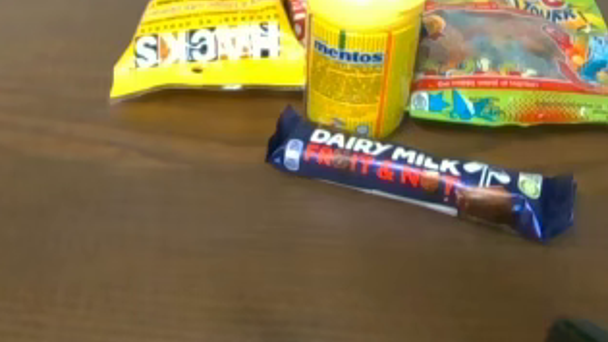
camera depth of point 236,68: 35 centimetres.
point 145,292 camera distance: 27 centimetres.
which nearer point 415,213 or point 570,18: Point 415,213.
point 24,294 distance from point 570,18: 36 centimetres.
point 24,294 depth estimate: 27 centimetres.
depth reading for point 410,325: 27 centimetres.
